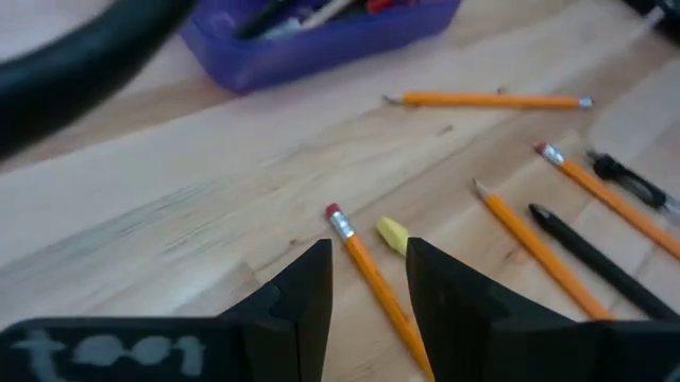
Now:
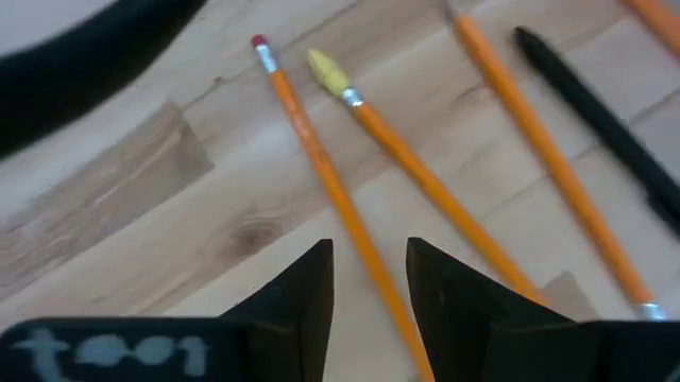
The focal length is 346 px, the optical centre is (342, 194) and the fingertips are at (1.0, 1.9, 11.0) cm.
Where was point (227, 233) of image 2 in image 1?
out of view
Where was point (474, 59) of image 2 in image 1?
[506, 227]
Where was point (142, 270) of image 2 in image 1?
out of view
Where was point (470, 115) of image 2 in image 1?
[516, 273]
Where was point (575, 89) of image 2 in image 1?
[584, 247]
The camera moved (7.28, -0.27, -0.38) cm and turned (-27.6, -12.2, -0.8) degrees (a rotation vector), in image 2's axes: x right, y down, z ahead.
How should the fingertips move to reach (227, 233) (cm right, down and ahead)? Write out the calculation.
Match in image 1: out of view, so can't triangulate
Depth ≈ 16.2 cm
Right of the camera = (x − centre x) × depth / focal length = (227 − 342) × 16.2 / 346 = -5.4 cm
Down from the camera = (y − centre y) × depth / focal length = (233 − 194) × 16.2 / 346 = 1.8 cm
Offset = (right, down, depth) − fingertips = (-5.4, 1.8, 16.2) − (1.0, 1.9, 11.0) = (-6.4, -0.1, 5.2) cm
Between the fingers? no
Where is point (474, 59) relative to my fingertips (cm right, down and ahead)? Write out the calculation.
Match in image 1: (506, 227)
Lens distortion: small
Corrected for the turn = (506, 227) rotated by (27.6, 12.2, 0.8) degrees = (628, 48)
Disparity in x = 628 − 474 = 154 px
Pixels from centre = 628 − 342 = 286 px
Depth = (focal length × move right − pixels from centre × move ahead) / disparity = (346 × 7.28 − 286 × (-0.38)) / 154 = (2518.88 − (-108.68)) / 154 = 2627.56 / 154 = 17.1 cm
Right of the camera = (x − centre x) × depth / focal length = (474 − 342) × 17.1 / 346 = 6.5 cm
Down from the camera = (y − centre y) × depth / focal length = (59 − 194) × 17.1 / 346 = -6.7 cm
Offset = (right, down, depth) − fingertips = (6.5, -6.7, 17.1) − (1.0, 1.9, 11.0) = (5.5, -8.6, 6.1) cm
Between the fingers? no
